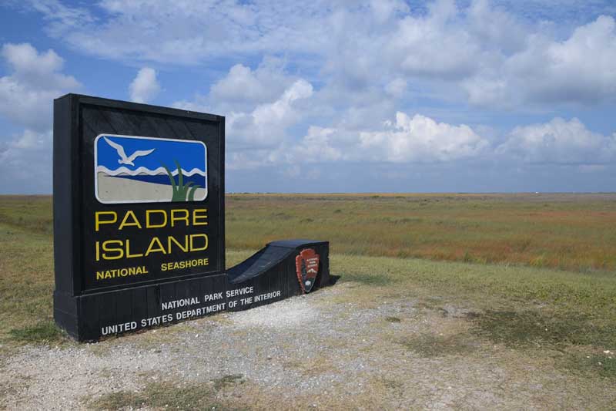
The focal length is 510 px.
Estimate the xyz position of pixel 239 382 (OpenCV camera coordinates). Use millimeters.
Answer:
(-758, 1948, 5574)

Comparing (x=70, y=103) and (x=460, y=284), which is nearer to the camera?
(x=70, y=103)

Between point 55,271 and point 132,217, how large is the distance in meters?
1.29

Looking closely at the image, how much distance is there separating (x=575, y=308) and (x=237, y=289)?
6191 millimetres

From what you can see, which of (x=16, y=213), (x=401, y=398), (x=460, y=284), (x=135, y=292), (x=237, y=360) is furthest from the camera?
(x=16, y=213)

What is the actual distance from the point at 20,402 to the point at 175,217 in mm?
3537

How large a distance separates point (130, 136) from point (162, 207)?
1194mm

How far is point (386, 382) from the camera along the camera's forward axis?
561 centimetres

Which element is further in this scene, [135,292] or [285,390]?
[135,292]

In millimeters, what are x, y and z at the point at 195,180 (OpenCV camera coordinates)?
(-1852, -405, 8320)

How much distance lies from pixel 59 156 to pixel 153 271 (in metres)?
2.13

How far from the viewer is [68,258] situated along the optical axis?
679 cm

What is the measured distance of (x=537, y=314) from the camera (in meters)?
8.94

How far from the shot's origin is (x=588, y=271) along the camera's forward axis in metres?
14.9

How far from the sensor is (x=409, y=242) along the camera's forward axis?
829 inches

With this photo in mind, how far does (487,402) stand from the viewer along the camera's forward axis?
16.7 feet

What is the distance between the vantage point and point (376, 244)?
20.4 m

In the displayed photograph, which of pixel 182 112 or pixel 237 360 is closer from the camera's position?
pixel 237 360

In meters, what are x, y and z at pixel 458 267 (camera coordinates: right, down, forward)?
(4.30, 1.76, 14.48)

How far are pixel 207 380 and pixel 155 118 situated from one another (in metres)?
4.08

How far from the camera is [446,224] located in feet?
93.9

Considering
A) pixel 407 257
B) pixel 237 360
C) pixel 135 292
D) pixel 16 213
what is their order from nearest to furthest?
pixel 237 360, pixel 135 292, pixel 407 257, pixel 16 213

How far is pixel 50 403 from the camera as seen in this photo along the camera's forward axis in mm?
5004
